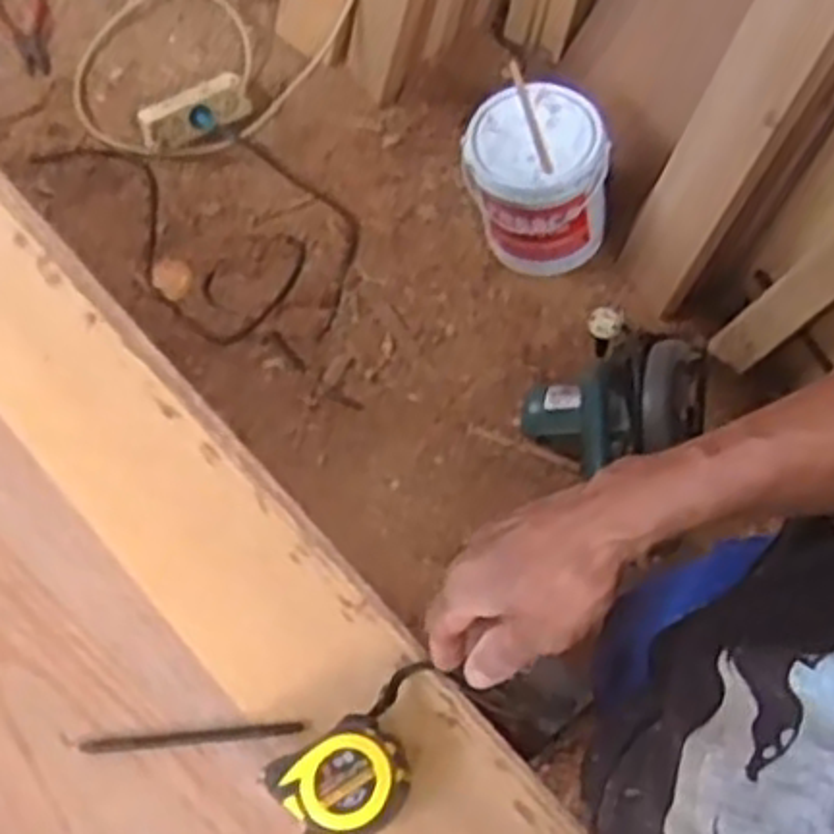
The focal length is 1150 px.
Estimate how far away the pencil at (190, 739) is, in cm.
71.3
